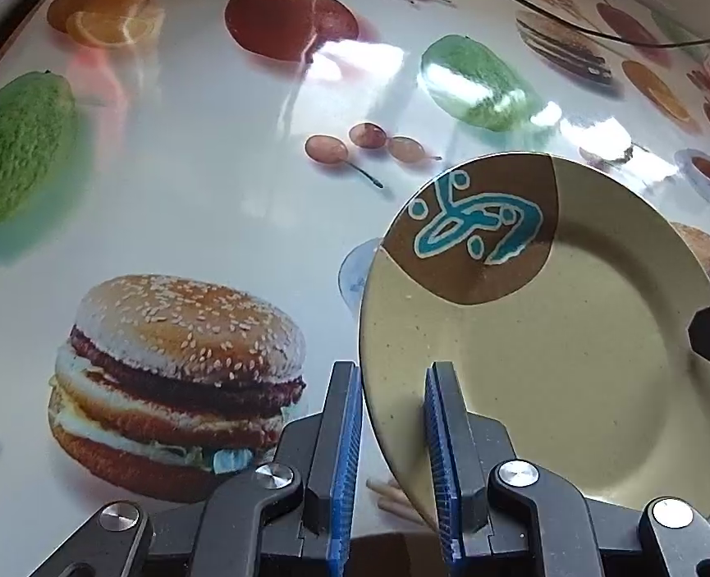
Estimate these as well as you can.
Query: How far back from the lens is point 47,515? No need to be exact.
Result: 14 cm
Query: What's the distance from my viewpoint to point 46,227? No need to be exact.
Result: 18 cm
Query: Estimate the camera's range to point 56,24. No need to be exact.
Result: 23 cm
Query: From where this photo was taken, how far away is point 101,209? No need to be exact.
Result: 19 cm
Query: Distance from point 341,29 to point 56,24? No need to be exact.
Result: 18 cm
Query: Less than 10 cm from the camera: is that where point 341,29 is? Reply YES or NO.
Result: NO
